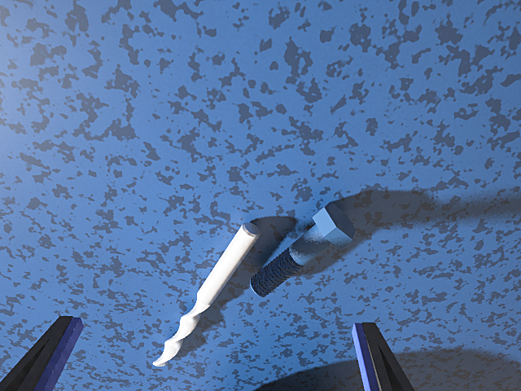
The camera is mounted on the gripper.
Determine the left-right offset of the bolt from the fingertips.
Right 2.5 centimeters
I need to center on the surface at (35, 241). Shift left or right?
Left
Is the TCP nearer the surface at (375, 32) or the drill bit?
The drill bit
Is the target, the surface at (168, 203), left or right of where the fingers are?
Left
